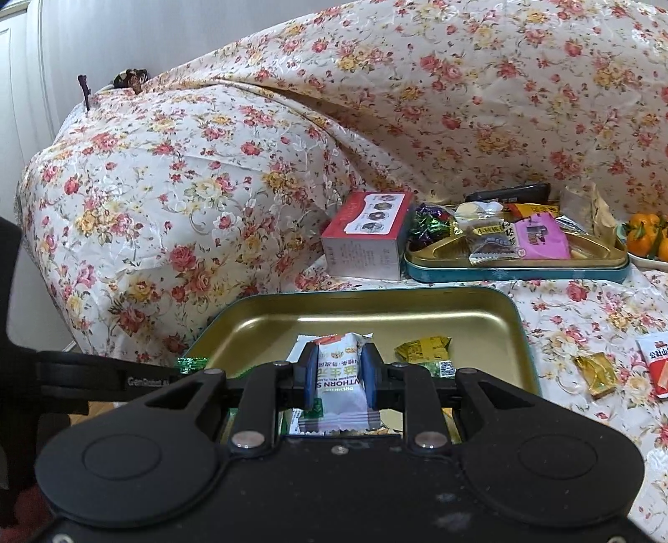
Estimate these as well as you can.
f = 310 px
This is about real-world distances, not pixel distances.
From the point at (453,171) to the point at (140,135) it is forty-seven centimetres.
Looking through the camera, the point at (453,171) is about forty-eight centimetres away.
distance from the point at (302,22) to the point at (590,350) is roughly sixty centimetres
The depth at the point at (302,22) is thirty-nine centimetres.
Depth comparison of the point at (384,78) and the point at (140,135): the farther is the point at (384,78).
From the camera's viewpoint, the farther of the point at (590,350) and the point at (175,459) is the point at (590,350).
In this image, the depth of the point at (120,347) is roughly twenty-three centimetres.
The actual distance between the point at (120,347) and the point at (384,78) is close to forty-six centimetres.
